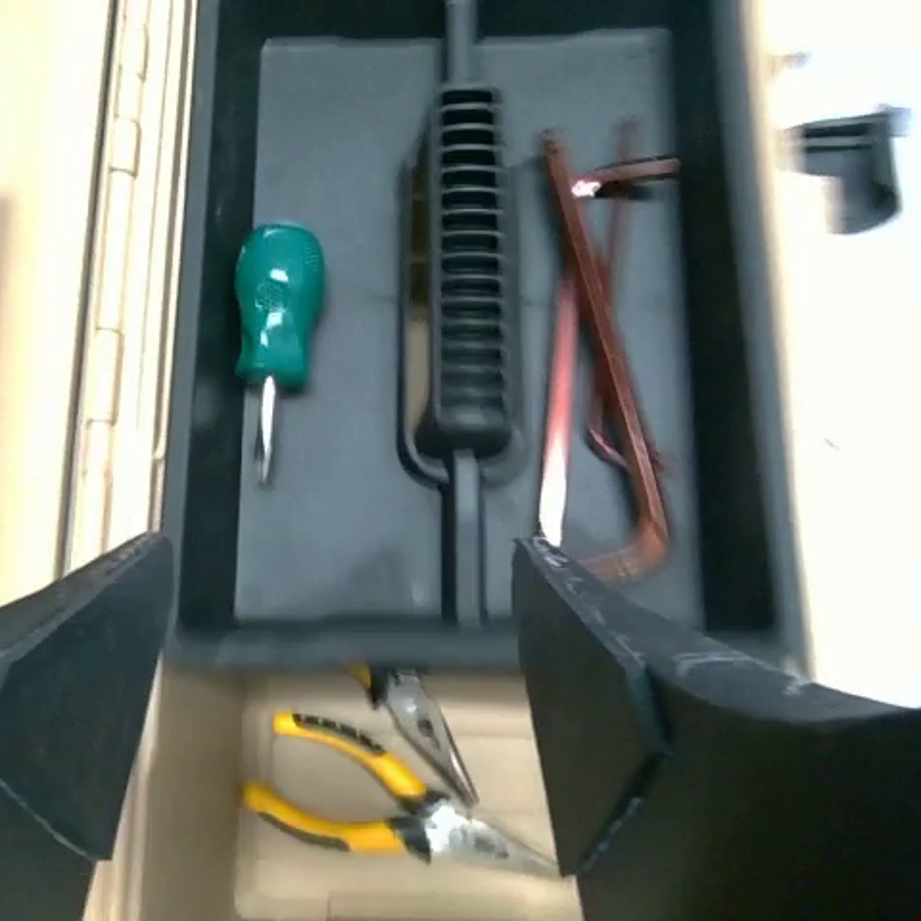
(1) Which side of the fingers is the black tray at x=309, y=570 on, and how far over?
Solution: It comes to 16 mm to the left.
(2) Does the extended centerline of the gripper come within 20 mm of the green screwdriver at x=279, y=269? Answer yes or no.
Solution: no
(3) Distance from the jaw tips to the green screwdriver at x=279, y=269 along the approach axis?
Solution: It's 151 mm.
(4) whats the distance to the stowed hex key at x=641, y=555 from the gripper fingers
Solution: Something like 160 mm.
(5) What forward distance along the gripper's pointing direction separates the fingertips from the black tray at x=309, y=570?
Solution: Around 68 mm to go.
